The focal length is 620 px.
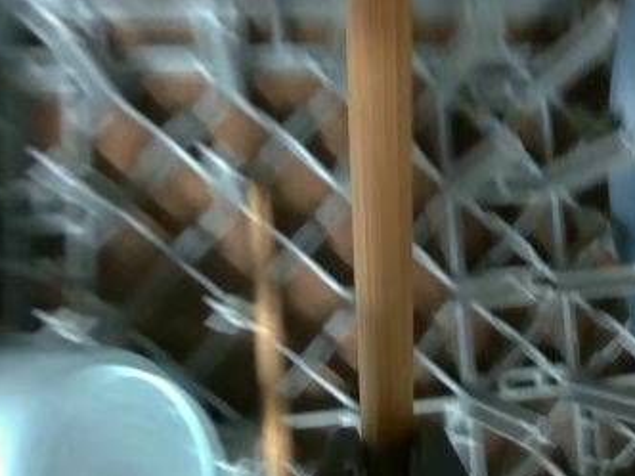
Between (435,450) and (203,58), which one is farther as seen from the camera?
(203,58)

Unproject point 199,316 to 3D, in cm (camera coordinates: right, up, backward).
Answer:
(-5.3, -3.6, -29.5)

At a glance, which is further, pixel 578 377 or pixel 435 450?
pixel 578 377

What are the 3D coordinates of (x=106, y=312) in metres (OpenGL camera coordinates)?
(-0.094, -0.034, -0.293)

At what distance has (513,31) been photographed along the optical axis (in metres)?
0.306

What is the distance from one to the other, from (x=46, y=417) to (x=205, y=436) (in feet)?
0.213

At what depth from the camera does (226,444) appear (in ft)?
0.934

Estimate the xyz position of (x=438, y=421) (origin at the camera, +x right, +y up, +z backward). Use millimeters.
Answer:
(59, -88, -292)

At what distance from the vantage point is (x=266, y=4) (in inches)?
11.86

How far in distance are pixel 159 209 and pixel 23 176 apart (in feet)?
0.196

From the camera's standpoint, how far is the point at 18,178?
0.294 metres

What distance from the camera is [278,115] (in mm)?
304

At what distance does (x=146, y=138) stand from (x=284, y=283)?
9.3cm

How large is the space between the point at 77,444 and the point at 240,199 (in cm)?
13.6

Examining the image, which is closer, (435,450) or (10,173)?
(435,450)

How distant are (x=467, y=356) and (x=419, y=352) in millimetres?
24

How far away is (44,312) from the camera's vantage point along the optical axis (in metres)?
0.295

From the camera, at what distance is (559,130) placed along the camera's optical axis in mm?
305

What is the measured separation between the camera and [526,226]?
0.989 feet

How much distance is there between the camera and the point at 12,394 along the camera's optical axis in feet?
0.641

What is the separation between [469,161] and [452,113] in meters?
0.025
